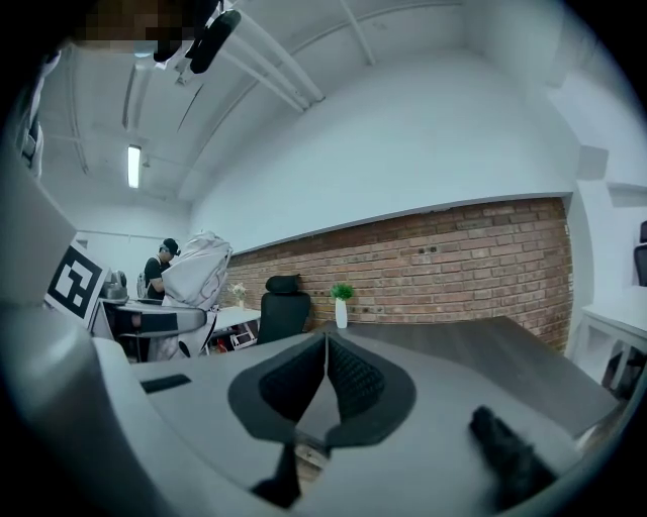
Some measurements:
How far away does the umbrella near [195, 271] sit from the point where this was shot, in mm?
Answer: Roughly 166 mm from the viewpoint.
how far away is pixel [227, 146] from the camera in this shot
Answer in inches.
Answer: Somewhere near 75.8 in.
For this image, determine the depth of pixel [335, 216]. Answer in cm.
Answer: It's about 99.7 cm away.
